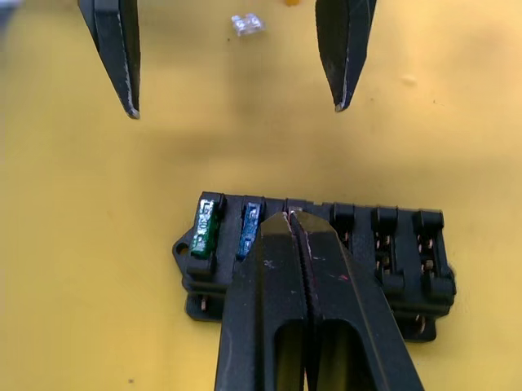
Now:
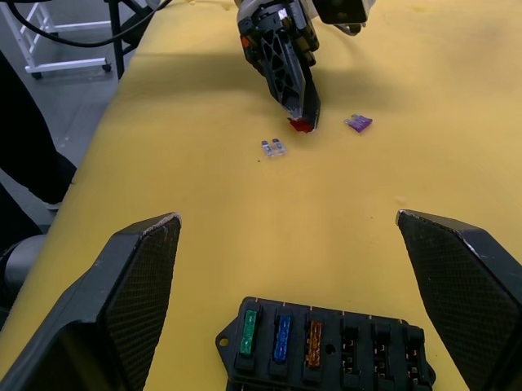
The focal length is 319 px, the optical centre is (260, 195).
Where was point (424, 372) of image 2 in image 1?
[443, 264]
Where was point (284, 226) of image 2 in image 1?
[260, 113]
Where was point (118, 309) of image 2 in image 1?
on the gripper
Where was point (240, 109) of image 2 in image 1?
out of view
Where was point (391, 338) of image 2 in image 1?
[398, 226]
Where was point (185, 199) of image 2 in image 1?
hidden
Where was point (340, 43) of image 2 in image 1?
out of view
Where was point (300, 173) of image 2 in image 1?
[281, 52]
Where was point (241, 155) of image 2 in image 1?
[205, 35]
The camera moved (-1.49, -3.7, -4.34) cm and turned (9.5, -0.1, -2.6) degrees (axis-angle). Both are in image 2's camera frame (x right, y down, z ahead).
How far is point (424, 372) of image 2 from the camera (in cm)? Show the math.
In image 1: (443, 264)
Lens distortion: small
Without the rotation = (443, 264) rotated by (-9.5, 0.1, 2.6) degrees = (449, 331)
Parallax in y = 331 − 372 = -41 px
Pixels from centre = 331 − 195 = 136 px
Depth = (focal length × move down − pixels from centre × move ahead) / parallax = (319 × (-3.7) − 136 × (-4.34)) / (-41) = (-1180.3 − (-590.24)) / (-41) = -590.06 / (-41) = 14.4 cm
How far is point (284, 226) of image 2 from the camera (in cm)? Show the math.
In image 1: (260, 113)
Lens distortion: small
Without the rotation = (260, 113) rotated by (-9.5, 0.1, 2.6) degrees = (263, 168)
Parallax in y = 168 − 226 = -58 px
Pixels from centre = 168 − 195 = -27 px
Depth = (focal length × move down − pixels from centre × move ahead) / parallax = (319 × (-3.7) − (-27) × (-4.34)) / (-58) = (-1180.3 − 117.18) / (-58) = -1297.48 / (-58) = 22.4 cm
